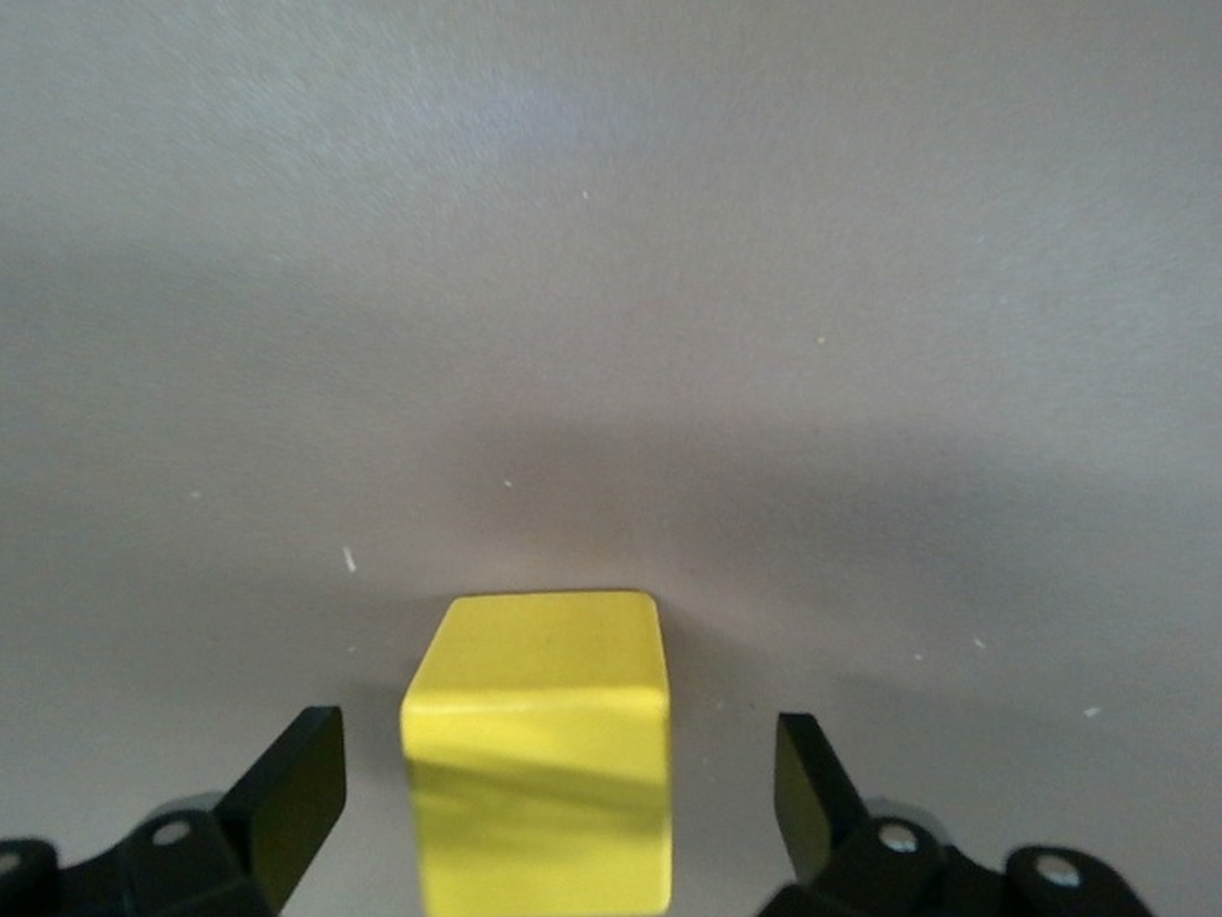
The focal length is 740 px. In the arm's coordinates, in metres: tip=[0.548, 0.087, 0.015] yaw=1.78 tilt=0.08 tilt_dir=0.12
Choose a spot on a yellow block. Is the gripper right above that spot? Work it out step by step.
Yellow block: pixel (539, 767)
Going straight down, the gripper lands at: (567, 730)
Gap right in the image ~ -0.002 m
Gap up in the image ~ 0.013 m, after correcting for the viewing angle (in raw pixels, the point is below the landing spot)
Image right, in the arm's axes = (cos(yaw), sin(yaw)) = (cos(1.78), sin(1.78)) = (-0.208, 0.978)
Image up, in the arm's axes = (-sin(yaw), cos(yaw)) = (-0.978, -0.208)
Move = gap right * image right + gap up * image up = -0.002 * (-0.208, 0.978) + 0.013 * (-0.978, -0.208) = (-0.012, -0.005) m
Goal = tip + move = (0.548, 0.087) + (-0.012, -0.005) = (0.536, 0.082) m
Distance to move = sqrt((-0.012)**2 + (-0.005)**2) = 0.013 m
Lined up (within 0.02 m)? 0.013 < 0.02, so yes
